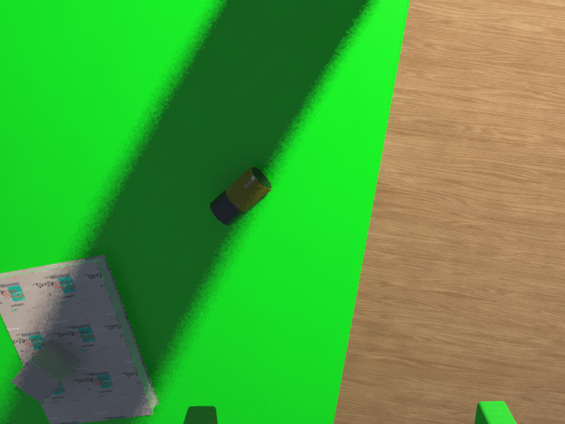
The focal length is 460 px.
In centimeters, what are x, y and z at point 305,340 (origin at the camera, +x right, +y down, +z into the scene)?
(2.3, 12.5, 44.5)

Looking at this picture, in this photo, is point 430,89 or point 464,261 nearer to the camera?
point 430,89

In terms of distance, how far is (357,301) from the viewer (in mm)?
1096

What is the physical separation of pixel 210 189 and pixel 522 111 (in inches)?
30.45

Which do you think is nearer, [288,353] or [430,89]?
[288,353]

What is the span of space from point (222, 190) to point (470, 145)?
71.5 centimetres

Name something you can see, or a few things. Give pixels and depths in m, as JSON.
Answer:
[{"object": "cube", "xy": [45, 371], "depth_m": 0.435}, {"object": "battery", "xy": [240, 196], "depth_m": 0.382}, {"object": "book", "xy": [82, 329], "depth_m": 0.457}]

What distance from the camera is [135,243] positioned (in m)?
0.44

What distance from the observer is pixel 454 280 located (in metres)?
1.04

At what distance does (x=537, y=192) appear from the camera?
95.8 cm

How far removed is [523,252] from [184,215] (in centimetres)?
86.1

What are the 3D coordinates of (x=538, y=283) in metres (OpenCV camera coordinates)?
(0.588, 0.163, 1.017)

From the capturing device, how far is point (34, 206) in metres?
0.44

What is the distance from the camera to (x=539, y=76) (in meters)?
0.89

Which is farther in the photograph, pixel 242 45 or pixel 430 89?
pixel 430 89

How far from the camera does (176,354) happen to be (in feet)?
1.54

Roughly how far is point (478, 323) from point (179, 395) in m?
0.82

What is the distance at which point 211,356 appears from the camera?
0.47m
